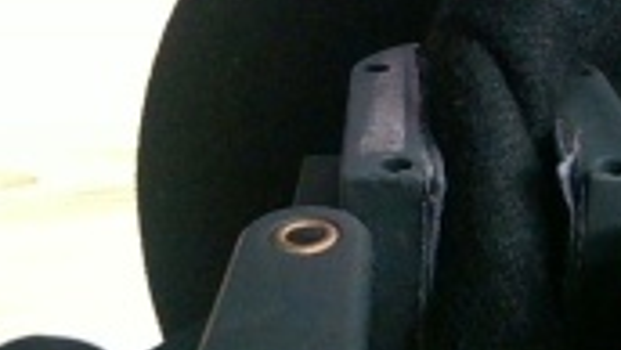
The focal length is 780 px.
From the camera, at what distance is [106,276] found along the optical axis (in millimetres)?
336

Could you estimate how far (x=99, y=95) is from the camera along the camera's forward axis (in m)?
0.39

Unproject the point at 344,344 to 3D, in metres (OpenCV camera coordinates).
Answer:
(0.003, 0.013, 0.062)

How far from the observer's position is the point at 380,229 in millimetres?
80

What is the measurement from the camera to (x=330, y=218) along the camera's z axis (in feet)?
0.25

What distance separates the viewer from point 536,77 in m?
0.09

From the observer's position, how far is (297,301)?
67 mm

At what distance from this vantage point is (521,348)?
79 millimetres

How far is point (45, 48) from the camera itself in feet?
1.28

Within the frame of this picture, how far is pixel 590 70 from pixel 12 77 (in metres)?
0.32

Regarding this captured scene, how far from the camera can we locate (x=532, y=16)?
0.09m

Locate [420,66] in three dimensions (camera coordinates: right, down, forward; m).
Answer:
(0.014, -0.014, 0.100)

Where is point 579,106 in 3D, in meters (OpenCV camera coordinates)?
(0.031, -0.008, 0.088)

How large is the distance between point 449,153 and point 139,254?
0.28 meters

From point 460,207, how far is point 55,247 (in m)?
0.28
